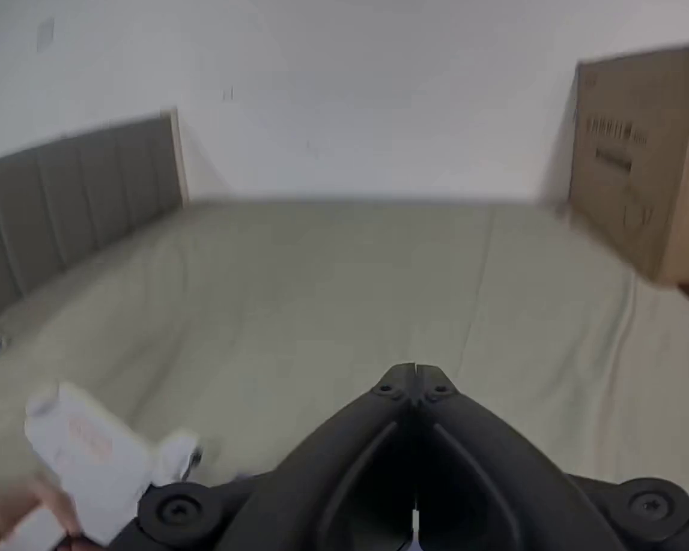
Q: Work out how far pixel 289,234 is from pixel 639,440. [centimeters]
A: Somewhere around 83.0 centimetres.
Q: Does the gap between the lens and pixel 531,299 exceed 30 centimetres?
A: Yes
Q: camera to pixel 665,345 longer than camera to pixel 639,440?
A: Yes
Q: Let me know the depth of pixel 167,190. [centimeters]
A: The depth is 122.1 centimetres.
Q: What distance separates pixel 274,252 from the camera? [centimeters]
A: Somewhere near 78.6 centimetres.
Q: quick q: pixel 289,234 under 170 centimetres from the cam?
A: Yes
Q: Pixel 616,410 is less than 10 centimetres from camera, true?
A: No
